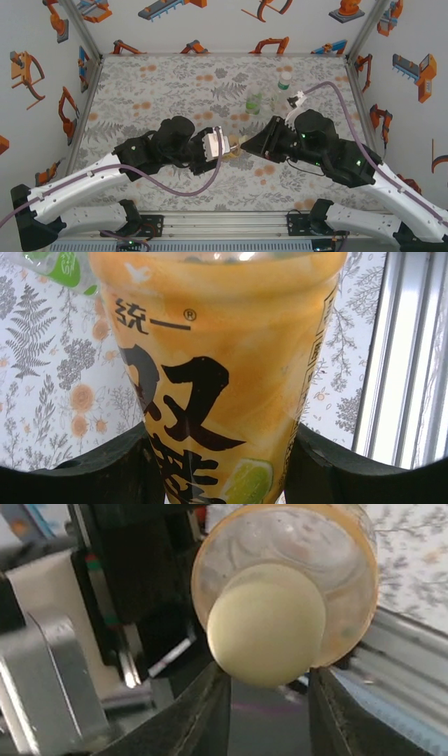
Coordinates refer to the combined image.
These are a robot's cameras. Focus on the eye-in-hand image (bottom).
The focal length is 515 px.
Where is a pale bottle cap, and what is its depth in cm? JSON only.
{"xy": [267, 627], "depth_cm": 13.1}
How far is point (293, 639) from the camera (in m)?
0.131
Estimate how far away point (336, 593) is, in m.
0.163
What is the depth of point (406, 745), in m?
0.087
